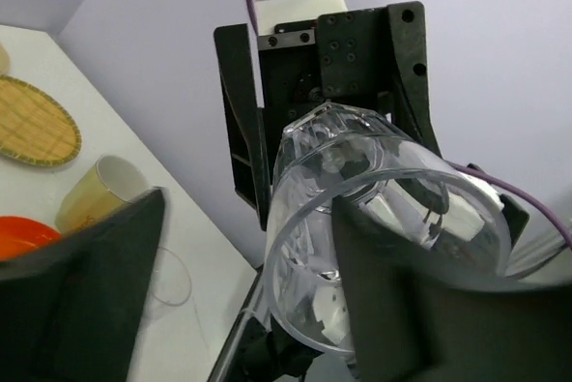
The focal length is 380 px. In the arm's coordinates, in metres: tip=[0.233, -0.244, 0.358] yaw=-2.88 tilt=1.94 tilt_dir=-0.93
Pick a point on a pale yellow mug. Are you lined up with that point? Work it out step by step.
Pale yellow mug: at (113, 183)
Going straight down, the gripper lands: below the image
Offset right in the image ≈ -0.038 m
Offset up in the image ≈ 0.302 m
Image right, in the arm's axes = (cos(yaw), sin(yaw)) = (cos(-2.88), sin(-2.88)) = (-0.966, -0.259)
Image up, in the arm's axes = (-sin(yaw), cos(yaw)) = (0.259, -0.966)
Move = offset right * image right + offset up * image up = -0.038 * (-0.966, -0.259) + 0.302 * (0.259, -0.966) = (0.115, -0.282) m
Goal = tip + move = (0.233, -0.244) + (0.115, -0.282) = (0.348, -0.526) m
Length of the move = sqrt(0.115^2 + (-0.282)^2) = 0.305 m
Lined up (within 0.02 m)? 0.305 >= 0.02, so no
